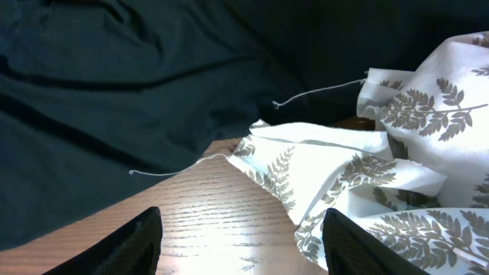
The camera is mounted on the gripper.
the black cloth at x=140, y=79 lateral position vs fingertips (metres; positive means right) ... -0.105
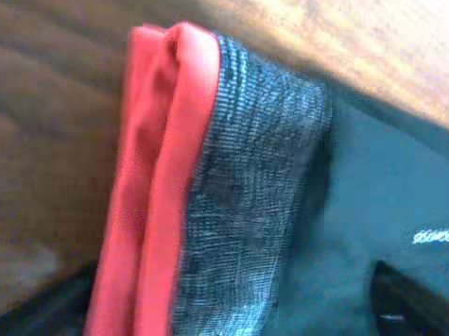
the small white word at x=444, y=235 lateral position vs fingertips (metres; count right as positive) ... 0.132
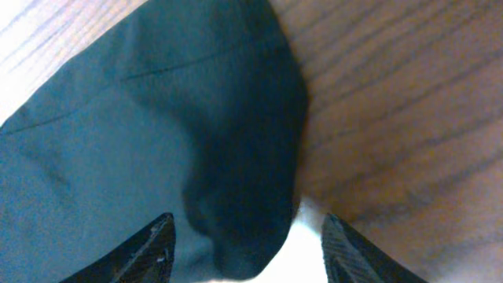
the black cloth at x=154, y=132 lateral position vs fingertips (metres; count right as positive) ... -0.046
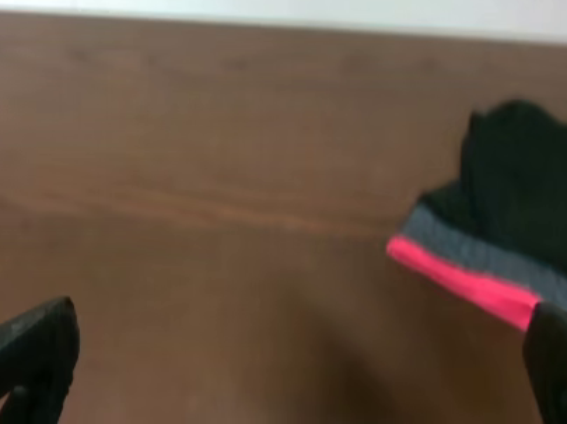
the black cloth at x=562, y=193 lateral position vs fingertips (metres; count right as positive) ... 0.205
